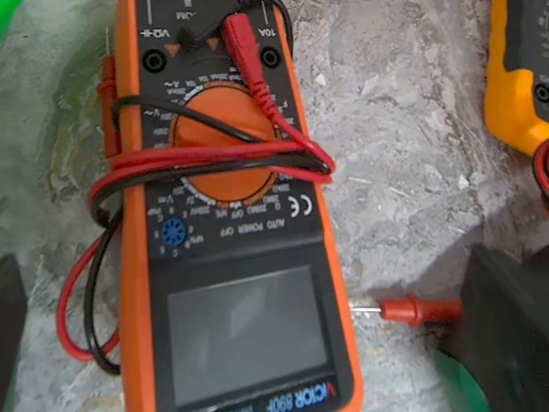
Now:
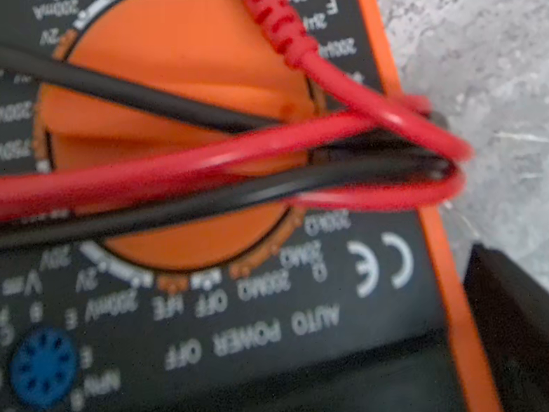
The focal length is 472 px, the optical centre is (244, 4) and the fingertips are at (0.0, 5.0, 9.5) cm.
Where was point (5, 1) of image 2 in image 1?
[155, 85]
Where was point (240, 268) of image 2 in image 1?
[248, 202]
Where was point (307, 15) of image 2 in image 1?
[276, 106]
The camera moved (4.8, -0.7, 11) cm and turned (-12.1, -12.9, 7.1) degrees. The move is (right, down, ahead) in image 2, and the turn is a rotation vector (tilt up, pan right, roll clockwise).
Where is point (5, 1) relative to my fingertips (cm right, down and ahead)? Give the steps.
Match in image 1: (155, 85)
Lens distortion: small
Corrected for the turn = (155, 85) rotated by (12.1, 12.9, -7.1) degrees = (267, -13)
Disparity in x = 267 - 5 = 262 px
Pixels from centre = 267 - 244 = 23 px
Depth = (focal length * move right - pixels from centre * move ahead) / disparity = (472 * 4.8 - 23 * 11) / 262 = (2265.6 - 253) / 262 = 2012.6 / 262 = 7.7 cm
Right of the camera = (x - centre x) * depth / focal length = (5 - 244) * 7.7 / 472 = -3.9 cm
Down from the camera = (y - centre y) * depth / focal length = (1 - 4) * 7.7 / 472 = 0.0 cm
From the fingertips = (right, down, depth) - fingertips = (-3.9, 0.0, 7.7) - (0.0, 5.0, 9.5) = (-3.9, -5.0, -1.8) cm
Is that point where the fingertips would close? no
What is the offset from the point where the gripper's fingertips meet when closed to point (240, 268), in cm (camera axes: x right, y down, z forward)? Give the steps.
Match in image 1: (248, 202)
Lens distortion: small
Corrected for the turn = (248, 202) rotated by (12.1, 12.9, -7.1) degrees = (371, 89)
Disparity in y = 89 - 268 = -179 px
Pixels from centre = 89 - 4 = 85 px
Depth = (focal length * move down - pixels from centre * move ahead) / disparity = (472 * (-0.7) - 85 * 11) / (-179) = (-330.4 - 935) / (-179) = -1265.4 / (-179) = 7.1 cm
Right of the camera: about 0.0 cm
Down from the camera: about 3.7 cm
From the fingertips = (right, down, depth) - fingertips = (0.0, 3.7, 7.1) - (0.0, 5.0, 9.5) = (0.0, -1.3, -2.4) cm
Is that point where the fingertips would close? no
